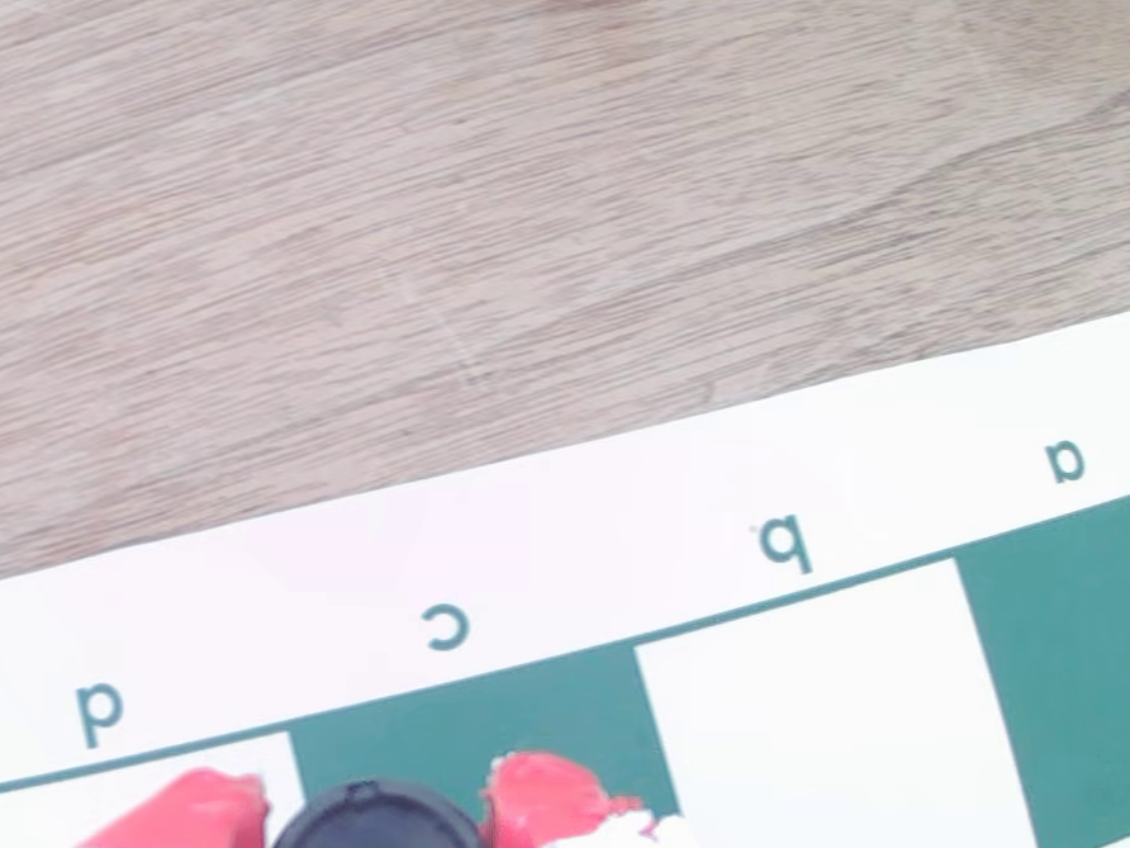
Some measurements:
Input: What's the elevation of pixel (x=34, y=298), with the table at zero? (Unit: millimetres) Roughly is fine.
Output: approx. 0 mm
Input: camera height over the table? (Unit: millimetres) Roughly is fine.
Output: approx. 161 mm
